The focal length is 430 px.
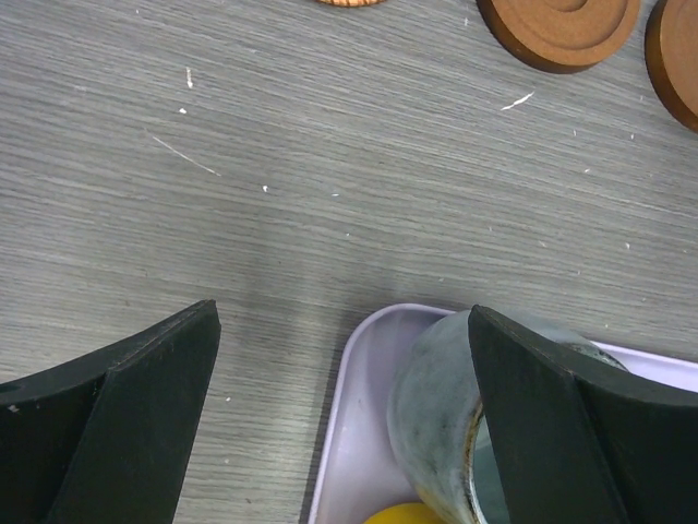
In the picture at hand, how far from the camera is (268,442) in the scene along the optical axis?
0.214 m

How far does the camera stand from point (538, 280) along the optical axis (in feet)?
0.825

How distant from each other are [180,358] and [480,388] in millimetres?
91

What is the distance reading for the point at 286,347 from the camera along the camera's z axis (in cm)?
21.9

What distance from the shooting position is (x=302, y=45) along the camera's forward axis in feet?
0.749

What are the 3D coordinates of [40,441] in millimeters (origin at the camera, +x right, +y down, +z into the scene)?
(-46, 26, 63)

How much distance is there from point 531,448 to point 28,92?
0.251m

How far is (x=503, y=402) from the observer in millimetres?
116

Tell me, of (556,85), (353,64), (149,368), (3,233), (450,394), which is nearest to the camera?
(149,368)

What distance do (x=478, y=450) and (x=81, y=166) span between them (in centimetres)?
24.3

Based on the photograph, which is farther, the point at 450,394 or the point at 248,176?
the point at 248,176

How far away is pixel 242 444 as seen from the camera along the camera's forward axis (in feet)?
0.694

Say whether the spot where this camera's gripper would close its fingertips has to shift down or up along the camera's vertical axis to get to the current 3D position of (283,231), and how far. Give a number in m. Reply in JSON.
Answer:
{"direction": "up", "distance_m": 0.034}

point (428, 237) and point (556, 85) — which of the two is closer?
point (428, 237)

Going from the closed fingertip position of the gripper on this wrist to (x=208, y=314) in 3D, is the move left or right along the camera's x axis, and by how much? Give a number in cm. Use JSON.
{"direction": "left", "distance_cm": 4.3}

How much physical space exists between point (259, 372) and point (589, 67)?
26.5 centimetres

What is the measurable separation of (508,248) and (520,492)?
0.166 m

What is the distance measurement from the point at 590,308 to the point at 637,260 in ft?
0.153

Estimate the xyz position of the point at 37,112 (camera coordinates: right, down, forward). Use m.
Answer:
(-0.147, -0.071, 0.200)

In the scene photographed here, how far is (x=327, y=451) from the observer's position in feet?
0.695

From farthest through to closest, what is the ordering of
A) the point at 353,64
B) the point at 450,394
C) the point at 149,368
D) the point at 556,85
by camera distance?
the point at 556,85 → the point at 353,64 → the point at 450,394 → the point at 149,368

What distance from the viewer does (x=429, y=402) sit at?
163 mm

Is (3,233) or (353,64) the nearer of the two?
(3,233)

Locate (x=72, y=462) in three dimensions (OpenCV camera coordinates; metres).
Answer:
(-0.046, 0.033, 0.070)

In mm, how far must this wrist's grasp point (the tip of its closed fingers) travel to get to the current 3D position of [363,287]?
80

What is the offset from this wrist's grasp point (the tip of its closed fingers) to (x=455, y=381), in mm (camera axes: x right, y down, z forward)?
(41, 26, 8)

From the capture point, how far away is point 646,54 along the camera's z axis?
0.275 metres
